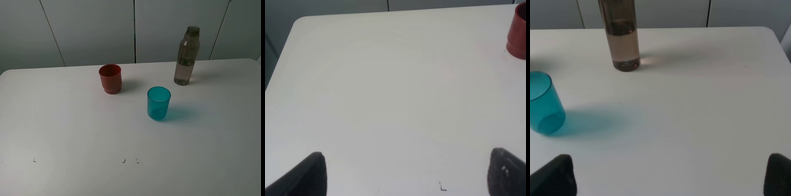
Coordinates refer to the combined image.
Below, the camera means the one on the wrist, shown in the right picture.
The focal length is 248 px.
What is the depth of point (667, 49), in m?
0.569
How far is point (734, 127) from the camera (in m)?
0.421
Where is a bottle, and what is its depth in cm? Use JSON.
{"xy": [622, 41], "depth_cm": 46.0}
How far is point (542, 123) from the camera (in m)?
0.376
